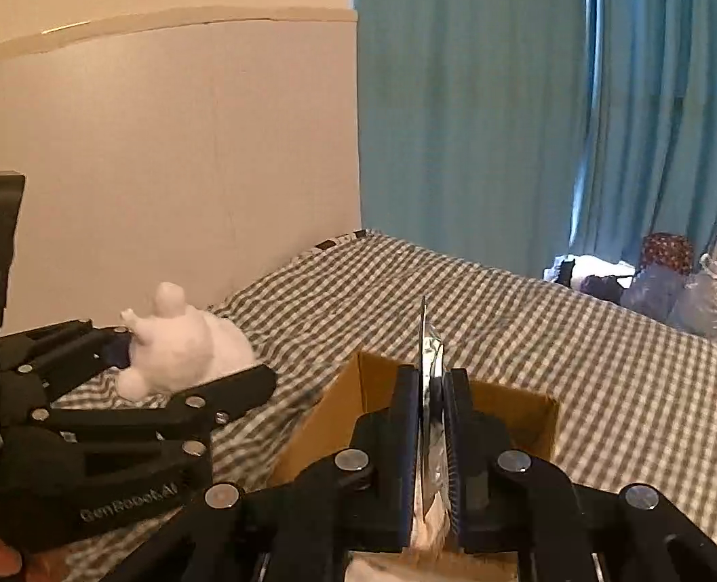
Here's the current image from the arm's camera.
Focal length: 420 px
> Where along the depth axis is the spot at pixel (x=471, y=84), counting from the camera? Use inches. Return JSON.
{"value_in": 44.6}
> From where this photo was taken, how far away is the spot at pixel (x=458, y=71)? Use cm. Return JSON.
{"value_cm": 107.4}
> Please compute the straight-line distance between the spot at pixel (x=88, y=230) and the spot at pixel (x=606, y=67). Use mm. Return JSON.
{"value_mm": 2261}
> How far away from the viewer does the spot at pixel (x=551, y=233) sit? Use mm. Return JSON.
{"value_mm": 1907}
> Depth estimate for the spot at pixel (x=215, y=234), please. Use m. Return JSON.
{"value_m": 0.703}
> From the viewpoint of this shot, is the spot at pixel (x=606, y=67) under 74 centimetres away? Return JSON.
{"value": false}
